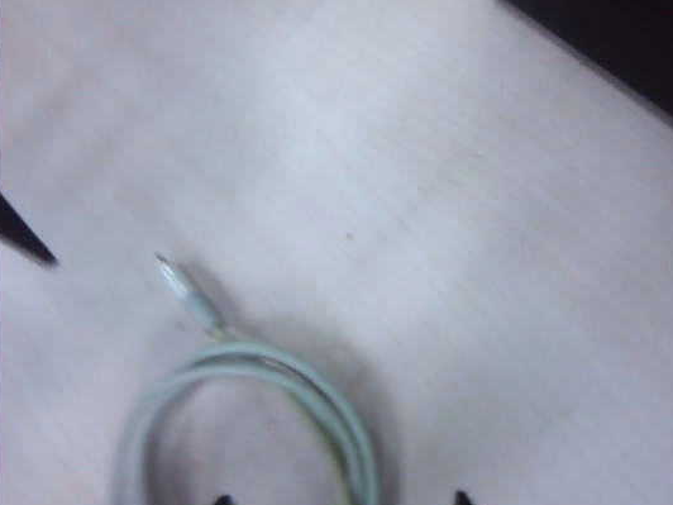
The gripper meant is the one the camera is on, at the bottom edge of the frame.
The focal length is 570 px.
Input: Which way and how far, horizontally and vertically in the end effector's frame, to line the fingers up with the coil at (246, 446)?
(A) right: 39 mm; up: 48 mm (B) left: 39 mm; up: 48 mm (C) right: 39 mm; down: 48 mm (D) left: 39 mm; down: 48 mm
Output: D
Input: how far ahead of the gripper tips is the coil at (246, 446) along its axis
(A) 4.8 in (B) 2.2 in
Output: B
